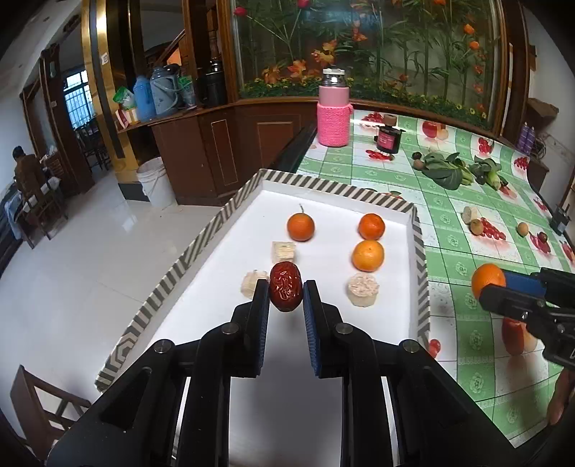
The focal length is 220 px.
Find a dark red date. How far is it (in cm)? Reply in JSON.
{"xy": [286, 289], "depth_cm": 11.4}
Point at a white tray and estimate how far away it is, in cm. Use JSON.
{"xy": [284, 414], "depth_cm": 12.5}
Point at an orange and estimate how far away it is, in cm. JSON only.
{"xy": [368, 253], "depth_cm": 20.7}
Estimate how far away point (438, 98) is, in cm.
94.5
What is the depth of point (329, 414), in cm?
12.3
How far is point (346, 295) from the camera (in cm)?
20.2
